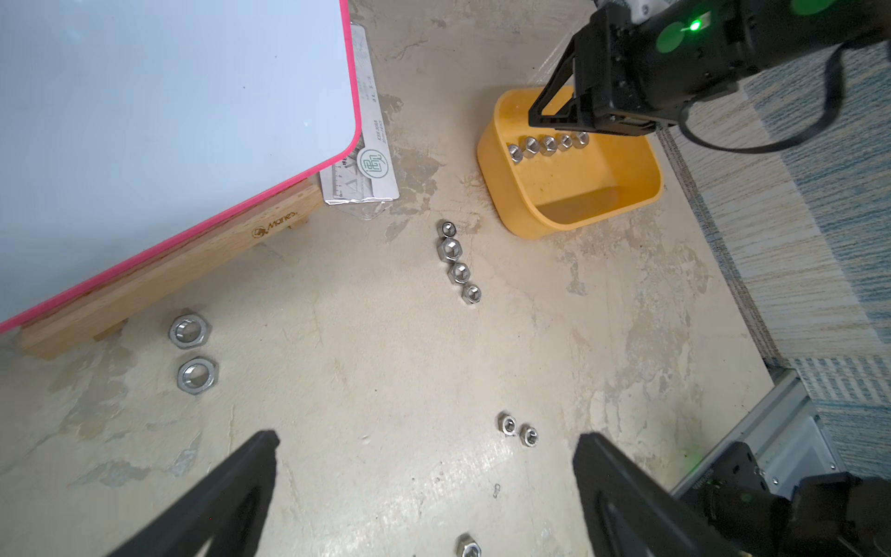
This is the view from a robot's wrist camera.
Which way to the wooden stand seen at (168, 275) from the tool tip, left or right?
left
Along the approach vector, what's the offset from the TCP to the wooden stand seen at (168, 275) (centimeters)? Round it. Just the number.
12
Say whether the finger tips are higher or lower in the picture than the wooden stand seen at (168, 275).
lower
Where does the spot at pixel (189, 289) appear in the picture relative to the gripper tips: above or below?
above
